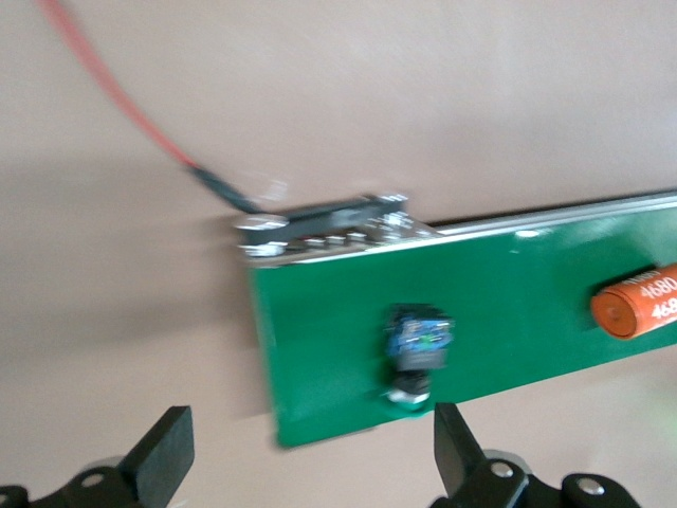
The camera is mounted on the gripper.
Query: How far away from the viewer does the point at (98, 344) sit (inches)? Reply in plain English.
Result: In camera coordinates, the point at (98, 344) has a depth of 12.4 in.
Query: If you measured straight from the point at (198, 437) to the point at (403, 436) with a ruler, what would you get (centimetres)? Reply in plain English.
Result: The estimated distance from the point at (403, 436) to the point at (198, 437) is 21.1 cm.
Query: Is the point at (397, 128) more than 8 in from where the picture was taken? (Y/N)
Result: Y
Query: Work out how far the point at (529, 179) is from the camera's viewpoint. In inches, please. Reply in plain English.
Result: From the viewpoint of this photo, the point at (529, 179) is 14.8 in away.
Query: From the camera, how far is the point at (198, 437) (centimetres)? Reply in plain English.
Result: The distance from the camera to the point at (198, 437) is 36.7 cm.
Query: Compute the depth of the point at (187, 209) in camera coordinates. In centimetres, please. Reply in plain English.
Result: Along the camera's viewing axis, the point at (187, 209) is 30.0 cm out.
